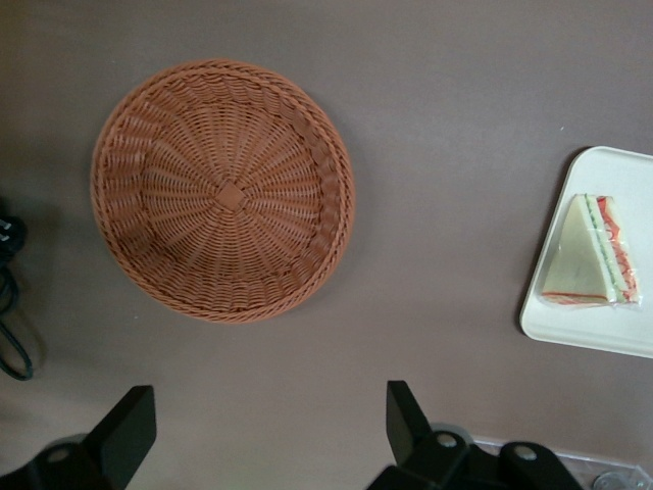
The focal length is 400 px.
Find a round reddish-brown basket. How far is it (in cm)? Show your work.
Pixel: (222, 183)
Opposite edges: (127, 95), (318, 286)
Apparent size = sqrt((318 - 127)^2 + (286 - 95)^2) = 270 px
Physical size: about 29.1 cm
Depth = focal length * physical size / apparent size = 400 * 29.1 / 270 = 43.1 cm
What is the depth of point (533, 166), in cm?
50.2
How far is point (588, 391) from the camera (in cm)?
59.2
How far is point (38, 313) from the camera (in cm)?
53.5
